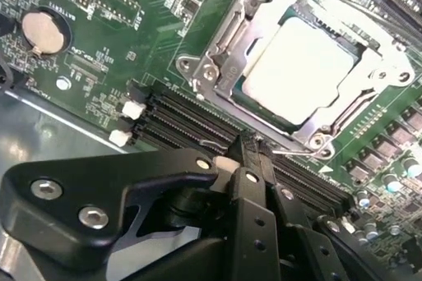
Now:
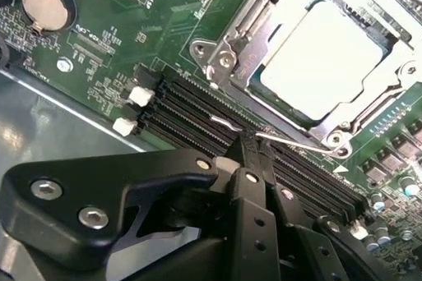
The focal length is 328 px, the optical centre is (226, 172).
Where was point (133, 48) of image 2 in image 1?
[125, 65]
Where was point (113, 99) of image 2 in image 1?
[109, 113]
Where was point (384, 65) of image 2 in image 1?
[356, 71]
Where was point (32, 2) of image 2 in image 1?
[31, 29]
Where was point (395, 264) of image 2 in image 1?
[386, 258]
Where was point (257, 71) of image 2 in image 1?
[238, 82]
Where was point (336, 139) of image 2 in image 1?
[317, 141]
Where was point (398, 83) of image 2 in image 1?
[371, 87]
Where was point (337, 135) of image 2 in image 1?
[318, 138]
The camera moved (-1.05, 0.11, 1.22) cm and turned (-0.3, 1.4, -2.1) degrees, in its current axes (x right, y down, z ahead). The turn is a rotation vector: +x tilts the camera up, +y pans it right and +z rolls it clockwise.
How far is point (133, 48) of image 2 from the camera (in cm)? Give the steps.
Same point in image 1: (125, 65)
Lens distortion: small
Corrected for the turn = (125, 65) rotated by (0.3, -1.4, 2.1) degrees = (120, 58)
Disparity in x = 120 - 133 = -13 px
Pixels from centre = 120 - 226 = -106 px
Depth = (focal length × move right - pixels from centre × move ahead) / disparity = (328 × (-1.05) - (-106) × 1.22) / (-13) = (-344.4 - (-129.32)) / (-13) = -215.08 / (-13) = 16.5 cm
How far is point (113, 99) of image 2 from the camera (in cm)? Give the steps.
Same point in image 1: (109, 113)
Lens distortion: small
Corrected for the turn = (109, 113) rotated by (0.3, -1.4, 2.1) degrees = (102, 106)
Disparity in x = 102 - 113 = -11 px
Pixels from centre = 102 - 226 = -124 px
Depth = (focal length × move right - pixels from centre × move ahead) / disparity = (328 × (-1.05) - (-124) × 1.22) / (-11) = (-344.4 - (-151.28)) / (-11) = -193.12 / (-11) = 17.6 cm
